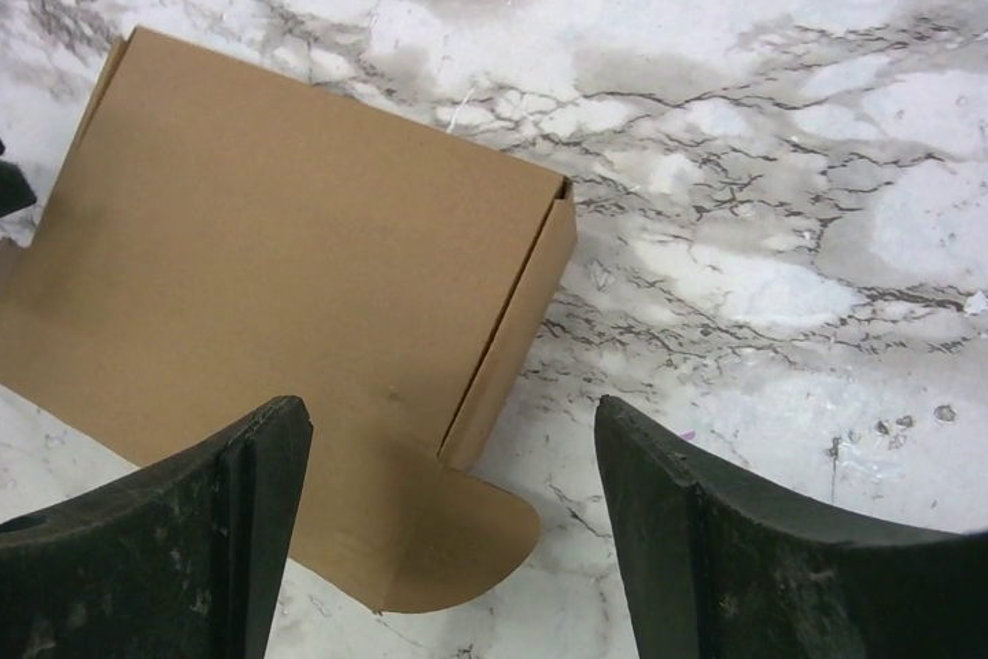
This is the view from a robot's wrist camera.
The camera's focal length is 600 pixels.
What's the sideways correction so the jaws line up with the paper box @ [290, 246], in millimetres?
left: 53 mm
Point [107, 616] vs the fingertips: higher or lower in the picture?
lower
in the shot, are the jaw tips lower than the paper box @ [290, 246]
yes
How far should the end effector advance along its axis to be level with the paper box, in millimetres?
roughly 64 mm
